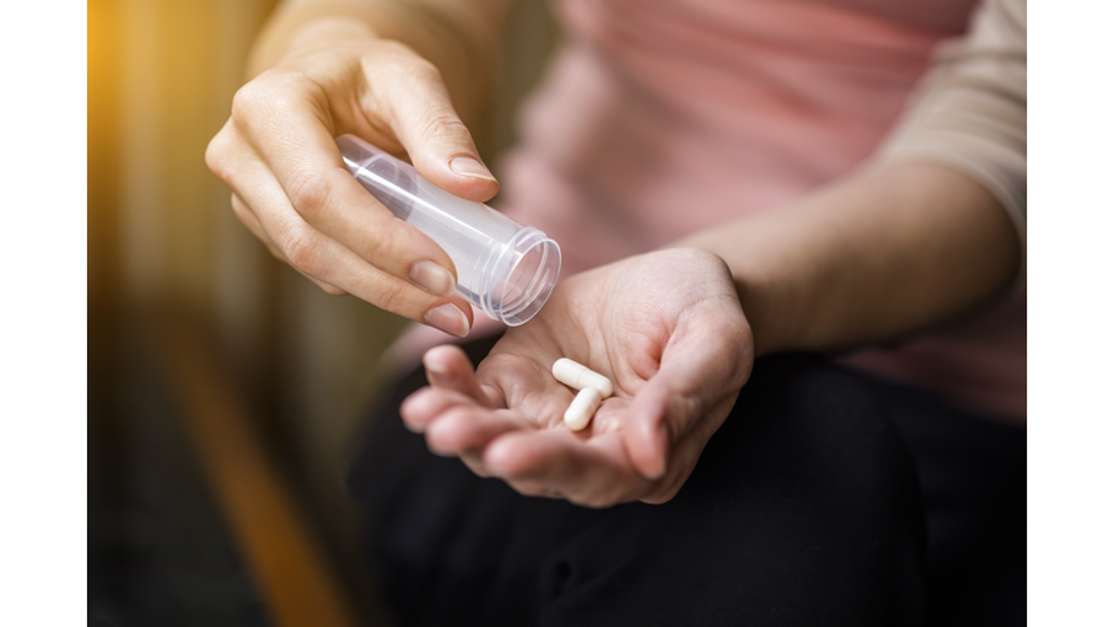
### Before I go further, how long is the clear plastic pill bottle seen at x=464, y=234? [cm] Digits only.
7.8

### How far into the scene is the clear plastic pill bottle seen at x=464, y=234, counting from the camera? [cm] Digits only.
31.2

